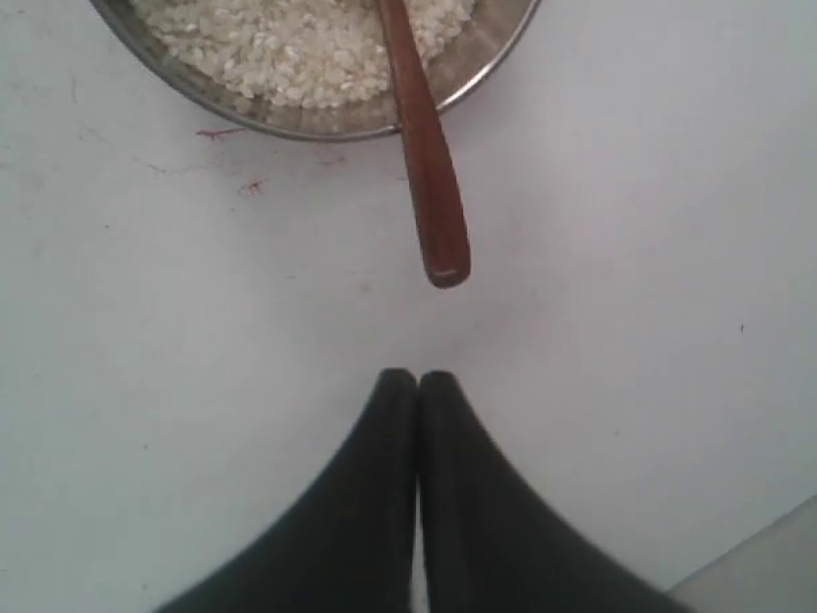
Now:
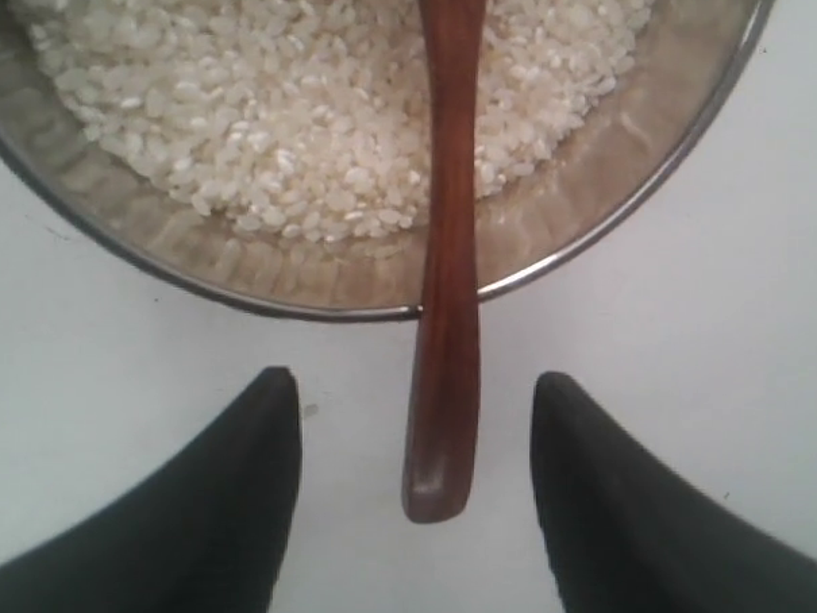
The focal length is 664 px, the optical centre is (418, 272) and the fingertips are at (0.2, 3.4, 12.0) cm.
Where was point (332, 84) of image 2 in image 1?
out of view
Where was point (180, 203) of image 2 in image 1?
[233, 92]
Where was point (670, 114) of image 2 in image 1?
out of view
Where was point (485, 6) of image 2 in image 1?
out of view
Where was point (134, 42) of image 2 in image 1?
out of view
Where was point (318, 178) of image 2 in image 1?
[316, 63]
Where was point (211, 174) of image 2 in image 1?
[248, 69]
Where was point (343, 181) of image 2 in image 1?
[333, 61]
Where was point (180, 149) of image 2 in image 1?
[225, 54]
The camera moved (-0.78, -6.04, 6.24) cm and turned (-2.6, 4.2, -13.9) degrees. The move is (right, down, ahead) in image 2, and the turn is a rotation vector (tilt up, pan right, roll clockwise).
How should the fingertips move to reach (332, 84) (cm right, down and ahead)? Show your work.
Same point in image 1: out of view, so can't triangulate
Depth ≈ 13.0 cm
Right of the camera = (x - centre x) · depth / focal length = (332 - 418) · 13.0 / 664 = -1.7 cm
Down from the camera = (y - centre y) · depth / focal length = (84 - 272) · 13.0 / 664 = -3.7 cm
From the fingertips = (right, down, depth) - fingertips = (-1.7, -3.7, 13.0) - (0.2, 3.4, 12.0) = (-1.9, -7.1, 1.0) cm
Between the fingers? no
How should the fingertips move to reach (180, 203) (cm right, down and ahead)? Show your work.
Same point in image 1: (233, 92)
Lens distortion: small
Without the rotation = (233, 92) rotated by (2.6, -4.2, 13.9) degrees = (231, 8)
Shift in y = 8 - 203 = -195 px
Pixels from centre = 8 - 272 = -264 px
Depth = (focal length · move down - pixels from centre · move ahead) / shift = (664 · (-6.04) - (-264) · 6.24) / (-195) = (-4010.56 - (-1647.36)) / (-195) = -2363.2 / (-195) = 12.1 cm
Right of the camera = (x - centre x) · depth / focal length = (180 - 418) · 12.1 / 664 = -4.3 cm
Down from the camera = (y - centre y) · depth / focal length = (203 - 272) · 12.1 / 664 = -1.3 cm
From the fingertips = (right, down, depth) - fingertips = (-4.3, -1.3, 12.1) - (0.2, 3.4, 12.0) = (-4.5, -4.7, 0.1) cm
Between the fingers? no
